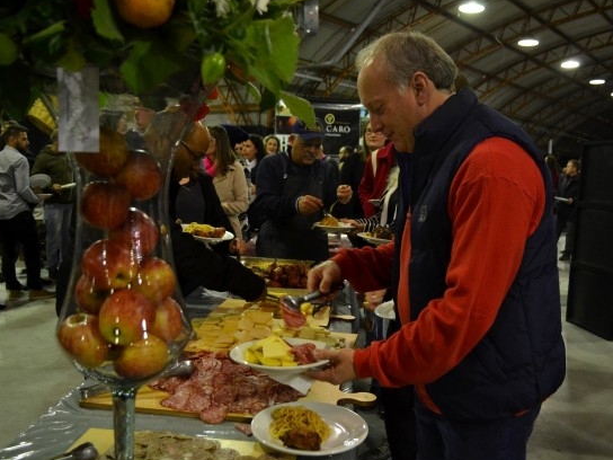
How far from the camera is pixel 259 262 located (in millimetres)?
3324

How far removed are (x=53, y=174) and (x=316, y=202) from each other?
12.9 ft

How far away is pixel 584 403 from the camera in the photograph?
395cm

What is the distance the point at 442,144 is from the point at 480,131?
10 centimetres

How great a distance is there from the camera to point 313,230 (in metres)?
3.89

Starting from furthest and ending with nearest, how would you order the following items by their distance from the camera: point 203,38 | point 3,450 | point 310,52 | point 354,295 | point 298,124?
point 310,52, point 298,124, point 354,295, point 3,450, point 203,38

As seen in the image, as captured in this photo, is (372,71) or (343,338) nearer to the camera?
(372,71)

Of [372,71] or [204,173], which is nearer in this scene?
[372,71]

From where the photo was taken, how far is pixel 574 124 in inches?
1209

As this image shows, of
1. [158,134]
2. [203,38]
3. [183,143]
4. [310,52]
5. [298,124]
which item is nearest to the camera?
[203,38]

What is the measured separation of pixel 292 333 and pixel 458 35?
15.3 m

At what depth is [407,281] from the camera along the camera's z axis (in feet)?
4.62

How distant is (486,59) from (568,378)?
15532mm

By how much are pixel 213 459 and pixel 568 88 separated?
88.6 ft

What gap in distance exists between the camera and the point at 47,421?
58.4 inches

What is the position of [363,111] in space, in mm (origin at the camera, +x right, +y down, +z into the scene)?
(959, -2000, 9909)

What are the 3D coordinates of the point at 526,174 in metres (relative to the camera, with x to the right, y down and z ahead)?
(0.45, -0.11, 1.20)

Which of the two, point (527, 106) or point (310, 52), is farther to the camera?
point (527, 106)

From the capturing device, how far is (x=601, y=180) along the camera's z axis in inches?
220

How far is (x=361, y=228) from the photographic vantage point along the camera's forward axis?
363 centimetres

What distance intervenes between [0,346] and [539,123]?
2719cm

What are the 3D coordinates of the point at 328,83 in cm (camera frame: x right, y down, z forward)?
(62, -408, 1648)

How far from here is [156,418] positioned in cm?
152
